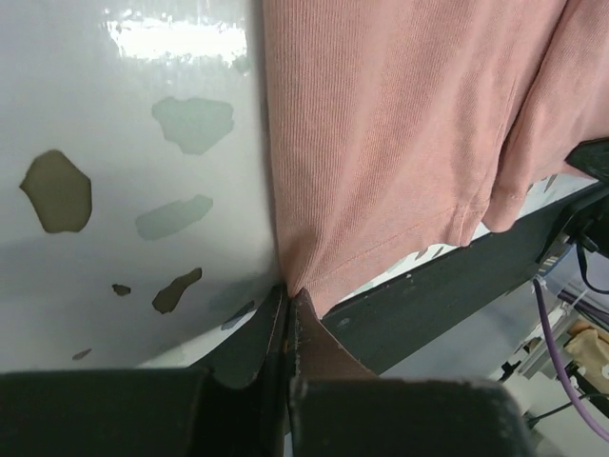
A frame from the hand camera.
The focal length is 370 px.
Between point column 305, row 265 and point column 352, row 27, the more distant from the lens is point column 305, row 265.
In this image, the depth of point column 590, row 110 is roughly 8.3 inches.
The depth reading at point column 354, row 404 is 1.2 inches.
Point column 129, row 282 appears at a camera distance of 4.1 inches.
